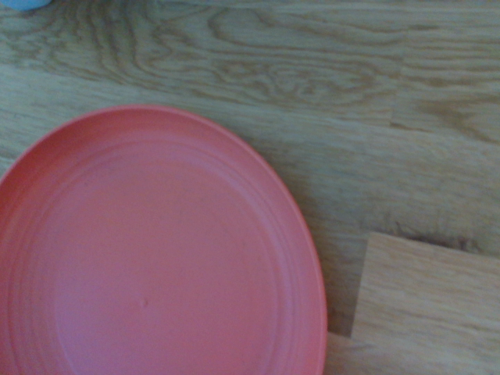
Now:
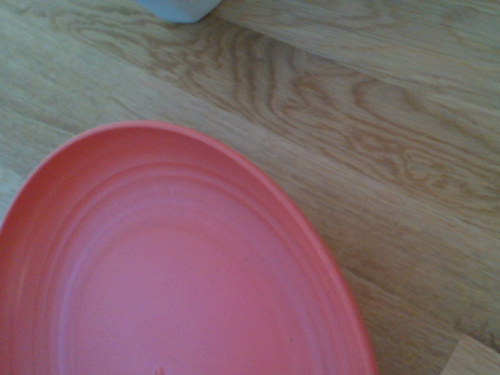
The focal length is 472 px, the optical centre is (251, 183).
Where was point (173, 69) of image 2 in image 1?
[36, 56]
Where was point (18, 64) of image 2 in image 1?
out of view
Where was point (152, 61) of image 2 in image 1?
[15, 54]
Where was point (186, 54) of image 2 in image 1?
[45, 37]
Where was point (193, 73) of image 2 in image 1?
[56, 53]
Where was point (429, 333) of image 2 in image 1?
[336, 240]
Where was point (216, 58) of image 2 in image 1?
[75, 32]
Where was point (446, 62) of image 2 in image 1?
out of view
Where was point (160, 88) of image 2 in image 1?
[28, 78]
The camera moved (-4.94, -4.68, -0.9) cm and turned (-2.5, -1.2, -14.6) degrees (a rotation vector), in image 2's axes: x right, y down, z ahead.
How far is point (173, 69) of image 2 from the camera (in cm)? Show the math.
Match in image 1: (36, 56)
Lens distortion: small
With the camera's turn undone = (36, 56) rotated by (2.5, 1.2, 14.6) degrees = (86, -14)
Disparity in x = 86 - 173 = -87 px
Pixels from centre = 86 - 251 = -165 px
Depth = (focal length · move right - pixels from centre · move ahead) / disparity = (472 · (-4.94) - (-165) · (-0.9)) / (-87) = (-2331.68 - 148.5) / (-87) = -2480.18 / (-87) = 28.5 cm
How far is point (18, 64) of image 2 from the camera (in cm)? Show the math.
Match in image 1: out of view, so can't triangulate
Estimated depth ≈ 33.1 cm
